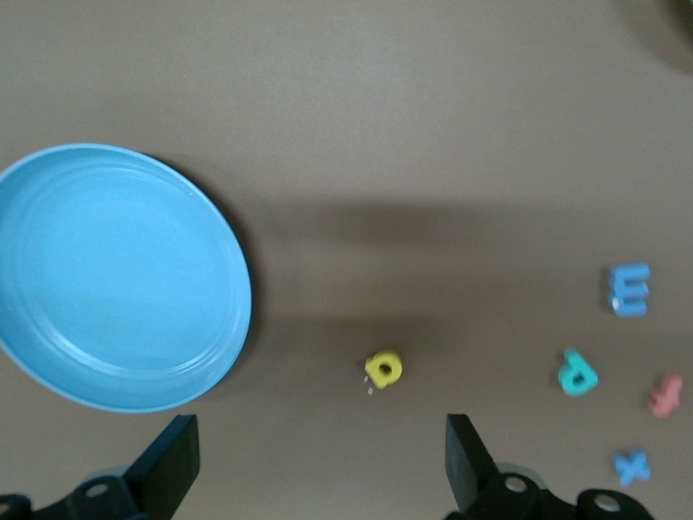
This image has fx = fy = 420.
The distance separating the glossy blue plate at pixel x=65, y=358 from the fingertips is 26cm.
